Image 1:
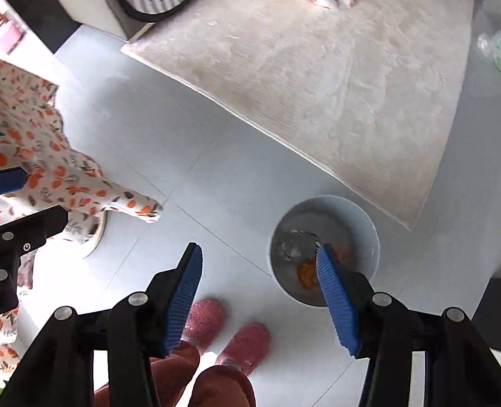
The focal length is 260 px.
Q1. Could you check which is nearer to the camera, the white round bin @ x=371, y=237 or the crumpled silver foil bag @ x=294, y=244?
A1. The white round bin

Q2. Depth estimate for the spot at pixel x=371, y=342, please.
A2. Around 6.7 centimetres

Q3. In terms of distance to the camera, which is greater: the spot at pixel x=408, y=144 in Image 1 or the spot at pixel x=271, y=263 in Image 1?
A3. The spot at pixel x=408, y=144 in Image 1

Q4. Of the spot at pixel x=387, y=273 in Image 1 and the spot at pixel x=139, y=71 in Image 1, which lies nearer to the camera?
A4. The spot at pixel x=387, y=273 in Image 1

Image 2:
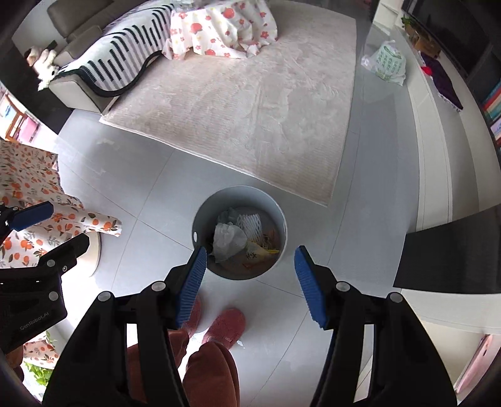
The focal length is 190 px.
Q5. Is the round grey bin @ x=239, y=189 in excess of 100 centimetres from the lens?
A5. No

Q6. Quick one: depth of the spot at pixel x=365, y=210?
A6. Around 71.4 centimetres

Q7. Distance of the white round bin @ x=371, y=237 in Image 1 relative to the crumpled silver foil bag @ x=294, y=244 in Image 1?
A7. Around 21.6 centimetres

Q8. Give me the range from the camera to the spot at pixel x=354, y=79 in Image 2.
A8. Around 94.4 centimetres

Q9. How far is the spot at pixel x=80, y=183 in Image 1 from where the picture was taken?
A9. Around 37.5 centimetres

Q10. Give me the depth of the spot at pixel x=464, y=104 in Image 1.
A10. Around 80.1 centimetres

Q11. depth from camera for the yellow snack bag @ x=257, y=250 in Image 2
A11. Around 57.6 centimetres

